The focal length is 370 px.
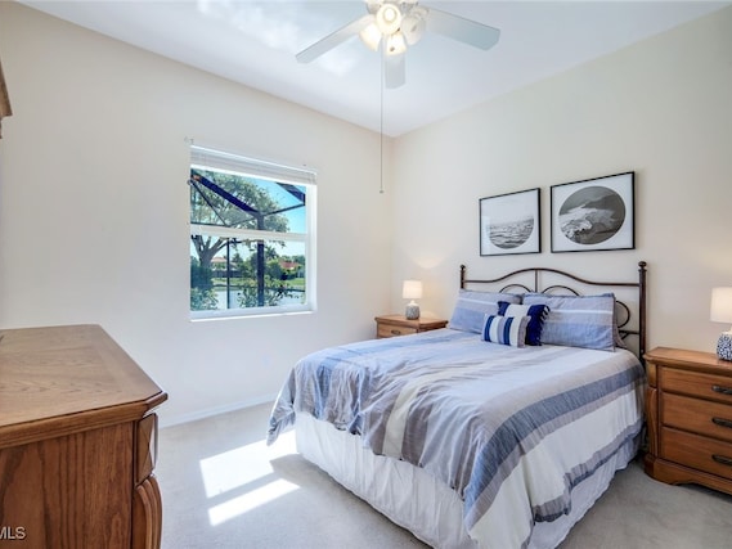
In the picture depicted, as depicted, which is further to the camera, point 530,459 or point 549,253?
point 549,253

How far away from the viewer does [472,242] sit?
380 centimetres

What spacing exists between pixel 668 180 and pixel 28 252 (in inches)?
170

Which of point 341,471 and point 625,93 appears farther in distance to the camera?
point 625,93

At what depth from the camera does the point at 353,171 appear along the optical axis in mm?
4193

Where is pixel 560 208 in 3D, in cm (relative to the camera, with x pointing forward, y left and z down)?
(317, -162, -55)

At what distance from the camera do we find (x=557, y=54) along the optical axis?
2889 mm

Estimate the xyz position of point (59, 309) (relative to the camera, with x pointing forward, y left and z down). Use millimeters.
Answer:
(2388, 2063, 233)

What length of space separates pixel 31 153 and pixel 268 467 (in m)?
2.54

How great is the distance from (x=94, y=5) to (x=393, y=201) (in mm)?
3223

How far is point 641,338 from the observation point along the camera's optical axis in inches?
108

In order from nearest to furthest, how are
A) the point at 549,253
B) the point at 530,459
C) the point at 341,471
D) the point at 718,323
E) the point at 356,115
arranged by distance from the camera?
the point at 530,459 → the point at 341,471 → the point at 718,323 → the point at 549,253 → the point at 356,115

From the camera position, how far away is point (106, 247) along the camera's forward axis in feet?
8.46

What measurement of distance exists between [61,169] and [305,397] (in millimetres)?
2255

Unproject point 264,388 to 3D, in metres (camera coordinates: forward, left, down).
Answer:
(3.45, 0.97, 1.08)

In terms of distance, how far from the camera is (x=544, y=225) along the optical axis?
3.29 metres

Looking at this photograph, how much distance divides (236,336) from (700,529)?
317 centimetres

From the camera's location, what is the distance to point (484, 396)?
5.26 feet

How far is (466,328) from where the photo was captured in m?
3.25

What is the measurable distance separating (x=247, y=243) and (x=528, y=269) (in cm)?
259

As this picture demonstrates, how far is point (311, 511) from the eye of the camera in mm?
1874

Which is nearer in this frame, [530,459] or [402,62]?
[530,459]

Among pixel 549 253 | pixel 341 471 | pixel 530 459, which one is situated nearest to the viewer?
pixel 530 459
